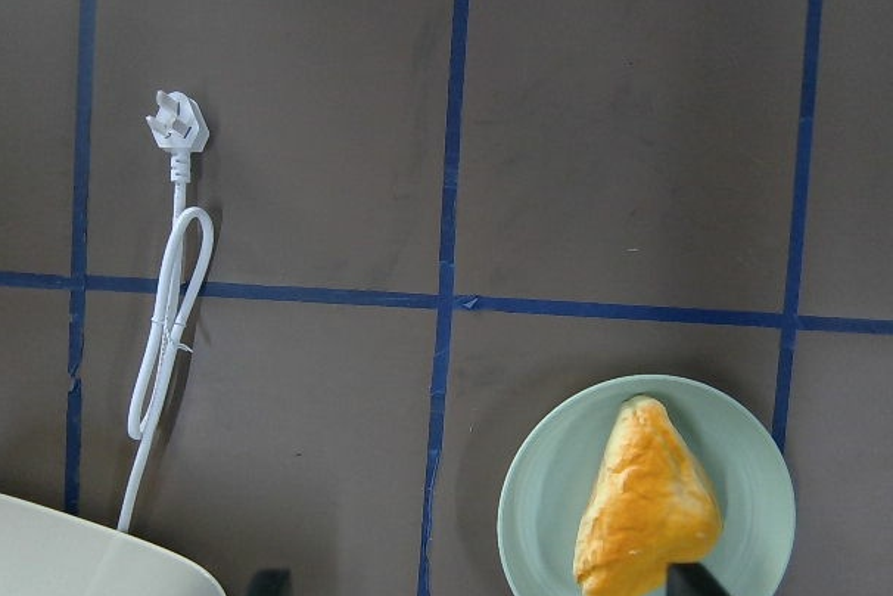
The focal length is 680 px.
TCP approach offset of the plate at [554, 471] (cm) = 29.6
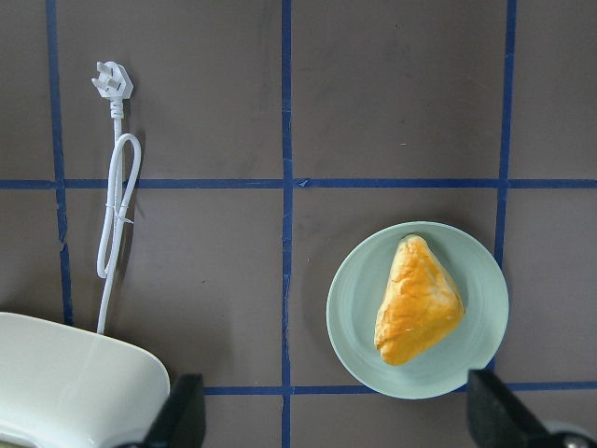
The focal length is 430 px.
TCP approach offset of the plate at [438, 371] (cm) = 31.5
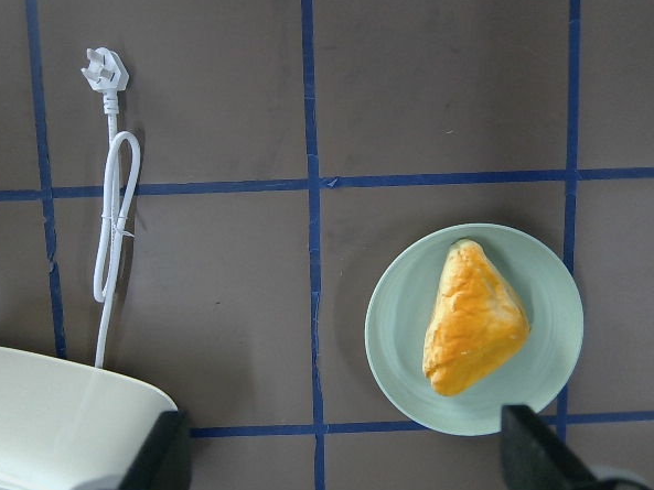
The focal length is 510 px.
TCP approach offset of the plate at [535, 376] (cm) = 30.9
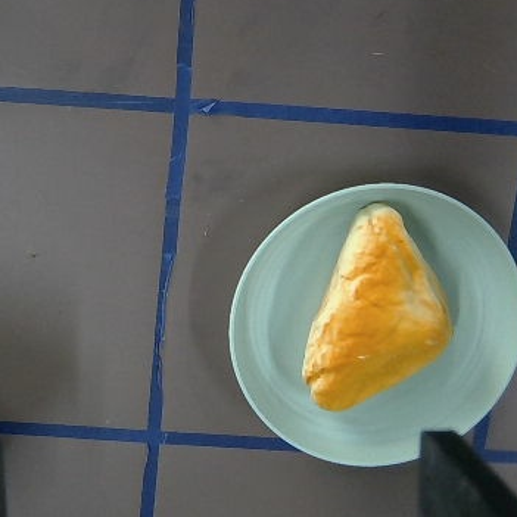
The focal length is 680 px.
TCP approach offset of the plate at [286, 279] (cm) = 30.3
